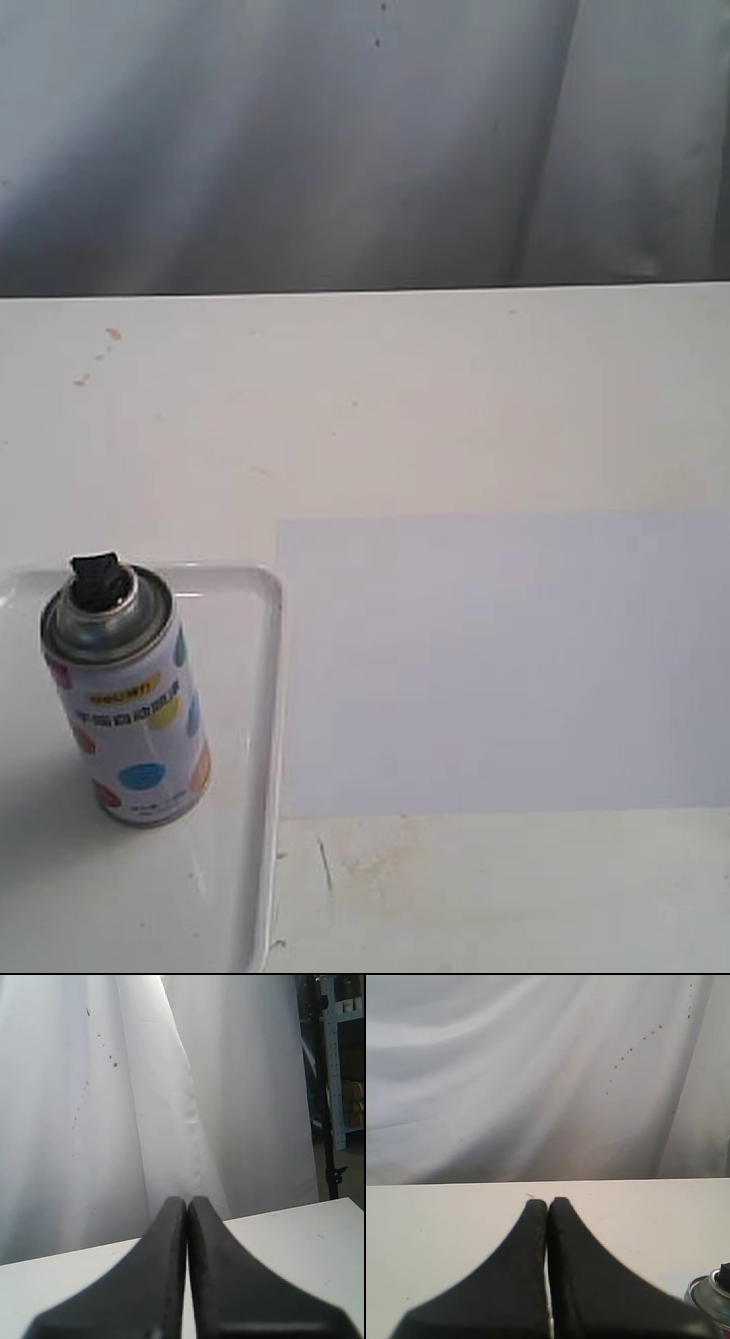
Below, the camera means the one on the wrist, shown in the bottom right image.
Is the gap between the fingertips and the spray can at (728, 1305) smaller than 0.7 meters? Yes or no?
yes

